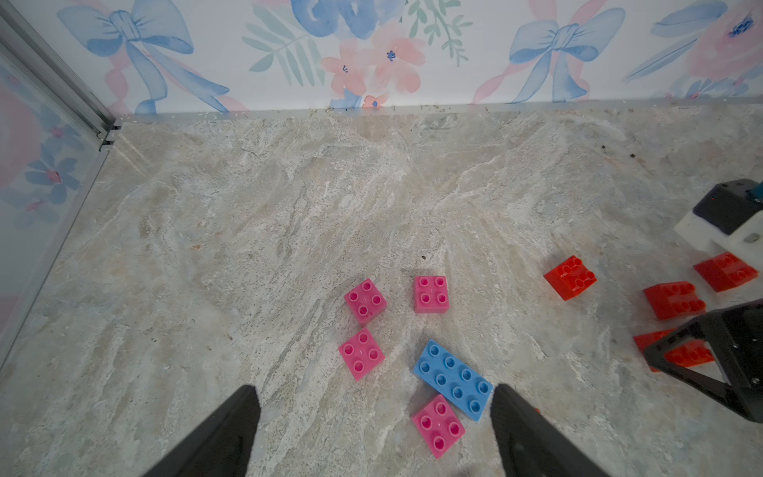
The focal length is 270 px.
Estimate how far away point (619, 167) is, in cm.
37.0
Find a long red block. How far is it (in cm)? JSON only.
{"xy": [674, 300], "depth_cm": 26.9}
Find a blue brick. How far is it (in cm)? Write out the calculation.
Location: (465, 388)
Edges: (443, 394), (465, 365)
Span in pixels = sqrt((465 - 443)^2 + (394 - 365)^2) = 36 px
Physical span: about 3.1 cm
Depth = focal length * physical span / span in pixels = 270 * 3.1 / 36 = 23.2 cm
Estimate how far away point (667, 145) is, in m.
0.39
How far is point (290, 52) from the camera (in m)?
0.37
